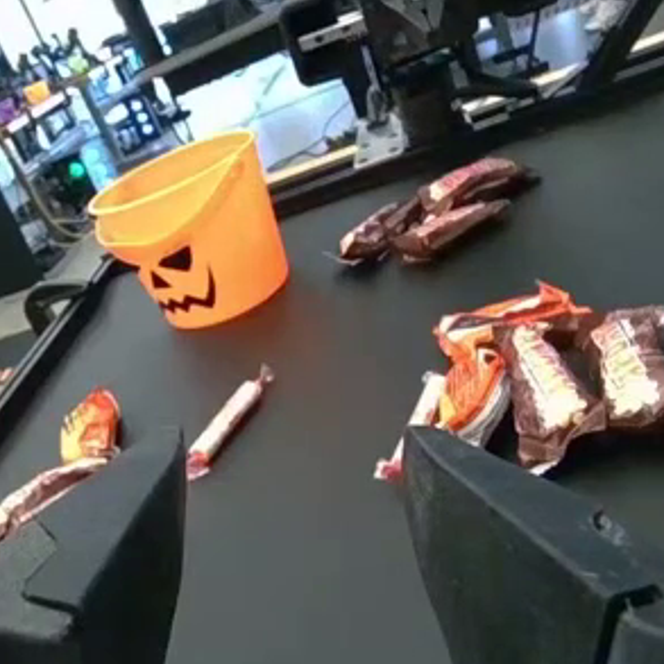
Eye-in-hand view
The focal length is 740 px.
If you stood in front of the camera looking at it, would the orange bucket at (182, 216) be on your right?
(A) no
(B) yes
B
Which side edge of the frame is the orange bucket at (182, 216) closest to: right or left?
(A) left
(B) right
A
